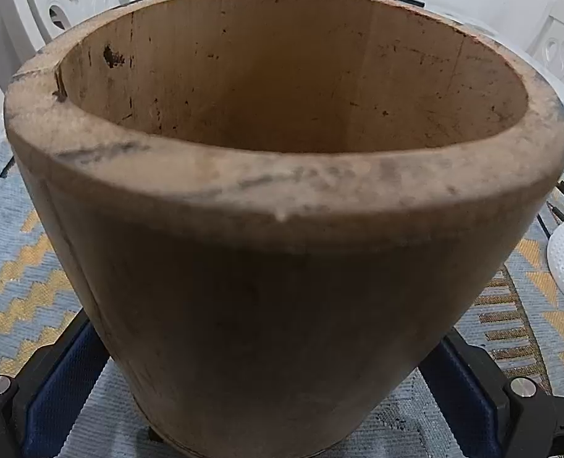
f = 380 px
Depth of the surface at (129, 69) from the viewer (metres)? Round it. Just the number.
0.07
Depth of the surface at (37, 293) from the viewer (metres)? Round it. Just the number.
0.14
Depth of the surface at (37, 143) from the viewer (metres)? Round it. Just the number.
0.03
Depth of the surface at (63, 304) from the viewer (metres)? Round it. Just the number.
0.14
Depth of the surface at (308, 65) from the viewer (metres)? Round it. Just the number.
0.10
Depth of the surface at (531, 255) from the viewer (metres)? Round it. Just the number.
0.20
